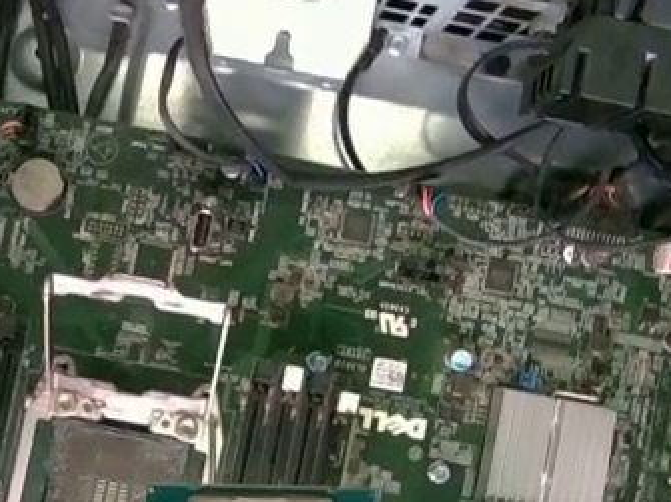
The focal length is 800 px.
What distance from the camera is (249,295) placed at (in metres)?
0.30

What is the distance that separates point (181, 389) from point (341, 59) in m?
0.14

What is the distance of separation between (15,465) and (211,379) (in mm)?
81

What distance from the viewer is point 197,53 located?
23.5 cm

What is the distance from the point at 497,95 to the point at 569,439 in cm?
14.0

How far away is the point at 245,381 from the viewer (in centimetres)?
30.1

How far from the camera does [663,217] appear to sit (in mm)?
332

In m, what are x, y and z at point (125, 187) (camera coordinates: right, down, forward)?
(-0.081, -0.025, 0.299)

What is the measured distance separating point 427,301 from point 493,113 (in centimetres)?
8.5

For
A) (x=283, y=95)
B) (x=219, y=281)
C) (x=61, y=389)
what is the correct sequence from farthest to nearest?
(x=283, y=95), (x=219, y=281), (x=61, y=389)

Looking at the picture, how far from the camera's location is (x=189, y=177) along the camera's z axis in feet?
0.99

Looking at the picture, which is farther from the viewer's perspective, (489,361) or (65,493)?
(489,361)

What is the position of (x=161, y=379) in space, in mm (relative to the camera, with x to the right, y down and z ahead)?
(-67, 49, 297)

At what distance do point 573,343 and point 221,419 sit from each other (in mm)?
139

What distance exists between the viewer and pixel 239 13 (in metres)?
0.23

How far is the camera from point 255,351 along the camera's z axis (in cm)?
30.3

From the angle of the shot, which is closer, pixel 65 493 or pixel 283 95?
pixel 65 493

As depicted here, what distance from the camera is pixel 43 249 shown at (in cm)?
29.2

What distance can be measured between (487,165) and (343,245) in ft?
0.23

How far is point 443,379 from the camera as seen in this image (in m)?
0.31

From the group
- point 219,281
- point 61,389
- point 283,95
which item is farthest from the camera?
point 283,95

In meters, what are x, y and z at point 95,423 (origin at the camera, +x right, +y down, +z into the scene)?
(-0.090, 0.065, 0.288)

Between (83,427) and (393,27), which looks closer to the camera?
(83,427)
